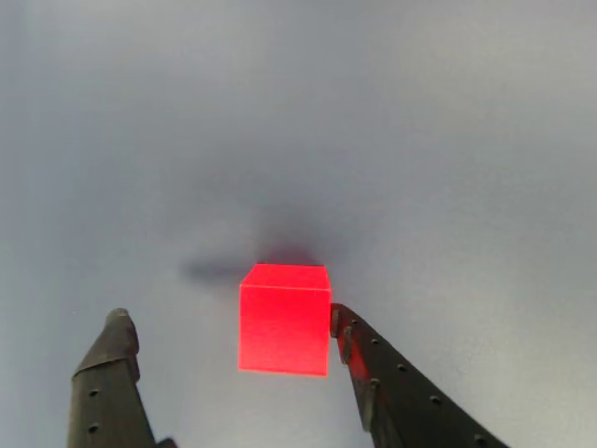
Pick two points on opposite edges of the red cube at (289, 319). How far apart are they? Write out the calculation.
Actual size: about 3.6 cm
Endpoints: (239, 318), (330, 321)
Size in the image = sqrt((330 - 239)^2 + (321 - 318)^2) = 91 px
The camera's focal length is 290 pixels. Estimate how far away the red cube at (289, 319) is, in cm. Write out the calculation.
Depth = focal length * actual size / size in the image = 290 * 3.6 / 91 = 11.5 cm
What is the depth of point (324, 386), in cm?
15.7
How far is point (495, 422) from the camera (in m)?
0.16
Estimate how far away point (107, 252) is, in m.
0.15
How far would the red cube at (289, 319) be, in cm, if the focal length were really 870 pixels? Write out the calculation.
Depth = focal length * actual size / size in the image = 870 * 3.6 / 91 = 34.4 cm
